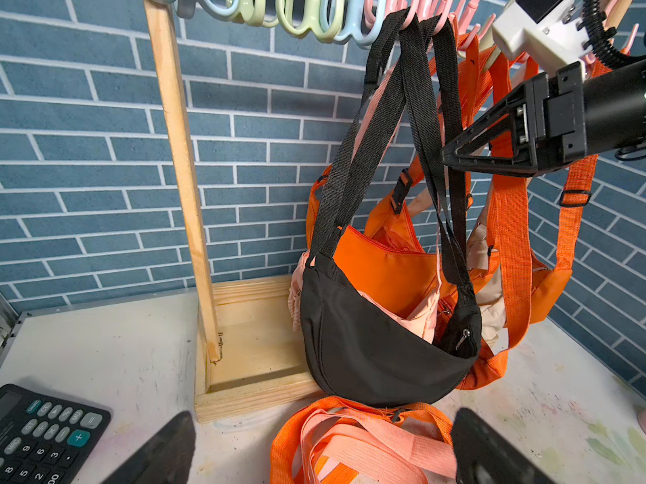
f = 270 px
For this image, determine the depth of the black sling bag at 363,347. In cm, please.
37 centimetres
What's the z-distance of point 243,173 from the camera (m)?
0.54 metres
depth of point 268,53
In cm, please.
45 centimetres
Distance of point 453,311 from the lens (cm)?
40 centimetres
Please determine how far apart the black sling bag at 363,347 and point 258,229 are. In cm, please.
36 centimetres
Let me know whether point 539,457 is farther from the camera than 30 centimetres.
yes
